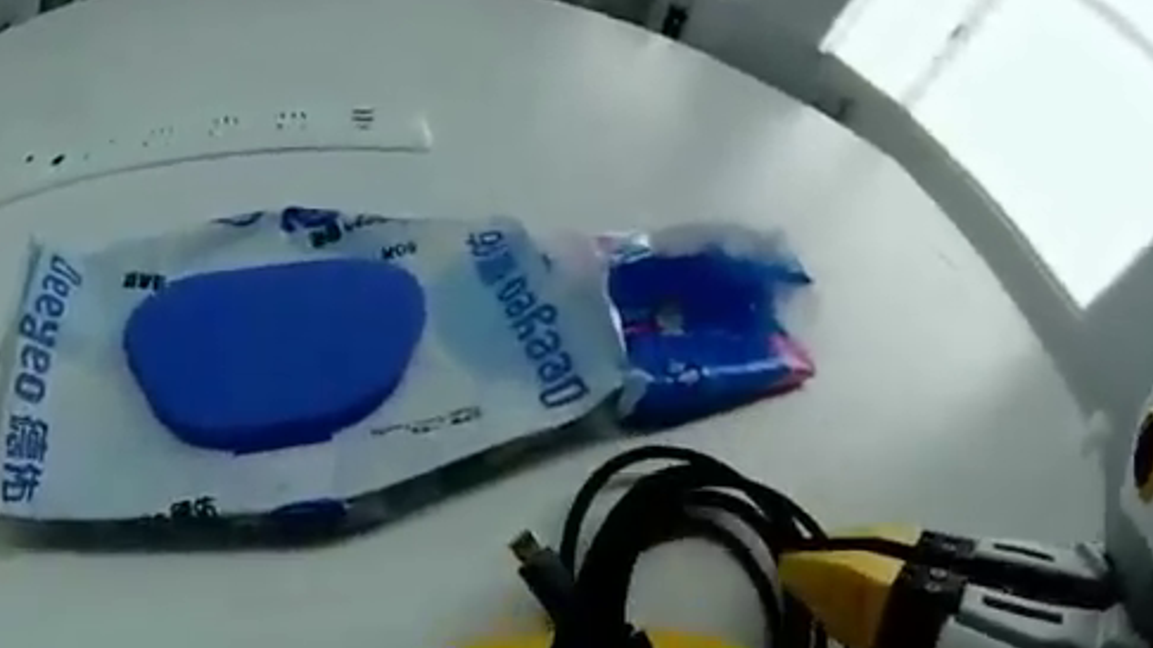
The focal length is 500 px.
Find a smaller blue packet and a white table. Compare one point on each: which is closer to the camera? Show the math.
Smaller blue packet: pixel (705, 319), depth ≈ 22.6 cm
White table: pixel (361, 53), depth ≈ 28.7 cm
Comparison: 22.6 < 28.7
Closer: smaller blue packet
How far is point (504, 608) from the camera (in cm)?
13.4
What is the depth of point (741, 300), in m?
0.238
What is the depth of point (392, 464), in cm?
13.2
